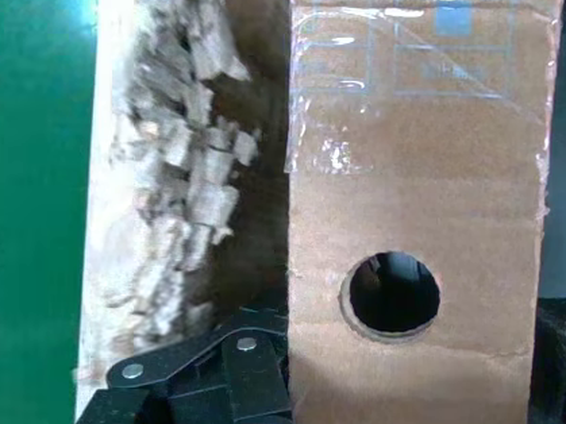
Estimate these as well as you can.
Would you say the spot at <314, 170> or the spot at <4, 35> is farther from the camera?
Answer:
the spot at <4, 35>
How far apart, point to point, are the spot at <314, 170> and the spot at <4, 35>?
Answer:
approx. 332 millimeters
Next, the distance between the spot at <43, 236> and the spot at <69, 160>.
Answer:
approx. 52 millimeters
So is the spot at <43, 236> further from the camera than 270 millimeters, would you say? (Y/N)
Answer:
Y
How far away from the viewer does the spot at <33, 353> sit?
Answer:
approx. 395 millimeters
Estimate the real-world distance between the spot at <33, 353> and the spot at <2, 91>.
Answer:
approx. 166 millimeters
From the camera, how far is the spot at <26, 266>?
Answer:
approx. 394 millimeters
